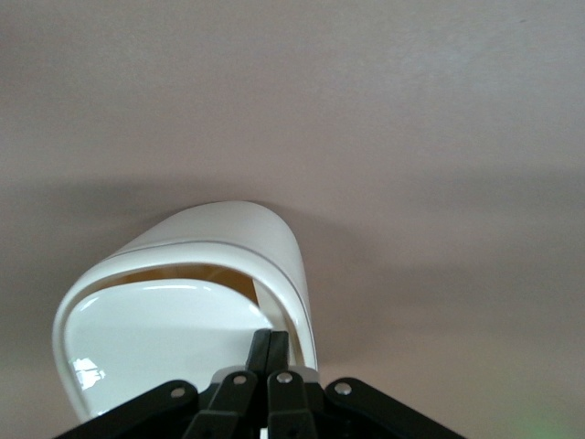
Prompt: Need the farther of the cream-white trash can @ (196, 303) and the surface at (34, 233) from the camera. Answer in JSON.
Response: {"answer": "surface at (34, 233)"}

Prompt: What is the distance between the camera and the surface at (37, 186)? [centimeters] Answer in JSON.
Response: {"answer_cm": 28.0}

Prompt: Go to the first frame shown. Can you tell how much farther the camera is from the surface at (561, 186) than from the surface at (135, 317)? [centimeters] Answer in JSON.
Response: {"answer_cm": 12.5}

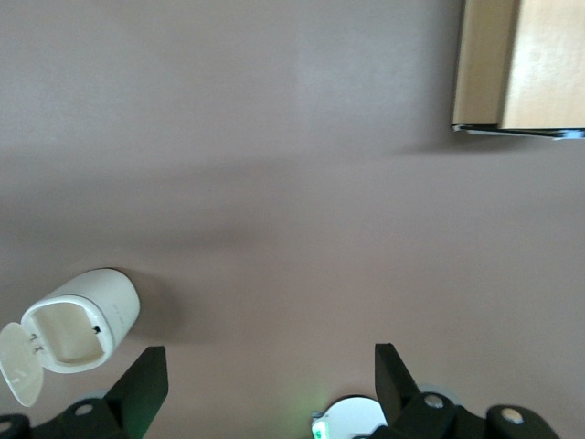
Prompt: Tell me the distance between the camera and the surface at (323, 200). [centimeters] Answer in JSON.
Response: {"answer_cm": 61.8}

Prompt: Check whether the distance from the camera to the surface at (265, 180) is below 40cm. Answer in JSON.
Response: {"answer": false}

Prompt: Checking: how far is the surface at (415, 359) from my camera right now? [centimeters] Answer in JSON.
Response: {"answer_cm": 71.0}

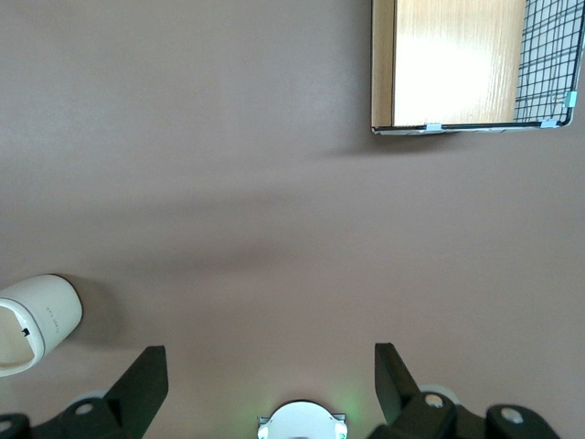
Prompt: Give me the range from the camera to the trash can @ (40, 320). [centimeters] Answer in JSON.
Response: {"answer_cm": 57.1}

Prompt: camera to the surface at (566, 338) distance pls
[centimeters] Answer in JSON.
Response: {"answer_cm": 69.7}

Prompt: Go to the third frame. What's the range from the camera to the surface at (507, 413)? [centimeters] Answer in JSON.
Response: {"answer_cm": 8.9}

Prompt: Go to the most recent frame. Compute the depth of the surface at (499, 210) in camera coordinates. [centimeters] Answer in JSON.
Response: {"answer_cm": 63.8}

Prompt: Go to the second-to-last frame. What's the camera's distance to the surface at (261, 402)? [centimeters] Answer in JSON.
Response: {"answer_cm": 74.1}

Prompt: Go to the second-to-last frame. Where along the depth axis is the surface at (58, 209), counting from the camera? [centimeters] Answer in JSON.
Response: {"answer_cm": 62.1}

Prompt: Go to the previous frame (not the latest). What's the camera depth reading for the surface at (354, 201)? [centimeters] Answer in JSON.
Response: {"answer_cm": 61.9}

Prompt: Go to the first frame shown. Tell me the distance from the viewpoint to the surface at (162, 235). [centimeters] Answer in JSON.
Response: {"answer_cm": 18.7}

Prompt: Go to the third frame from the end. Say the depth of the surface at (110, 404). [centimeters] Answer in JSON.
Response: {"answer_cm": 17.6}

